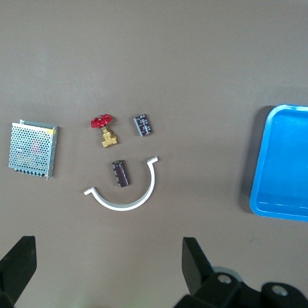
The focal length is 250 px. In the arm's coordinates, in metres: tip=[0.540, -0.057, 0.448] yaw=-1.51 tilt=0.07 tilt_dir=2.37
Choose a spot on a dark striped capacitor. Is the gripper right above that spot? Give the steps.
Dark striped capacitor: pixel (121, 174)
Where the gripper would land: (129, 157)
Gap right in the image ≈ -0.020 m
Gap up in the image ≈ -0.038 m
Image right, in the arm's axes = (cos(yaw), sin(yaw)) = (cos(-1.51), sin(-1.51)) = (0.061, -0.998)
Image up, in the arm's axes = (-sin(yaw), cos(yaw)) = (0.998, 0.061)
Move = gap right × image right + gap up × image up = -0.020 × (0.061, -0.998) + (-0.038) × (0.998, 0.061) = (-0.039, 0.018) m
Target = tip + move = (0.540, -0.057) + (-0.039, 0.018) = (0.501, -0.039) m
Distance to move = √((-0.039)² + 0.018²) = 0.043 m
Lined up (within 0.02 m)? 0.043 ≥ 0.02, so no
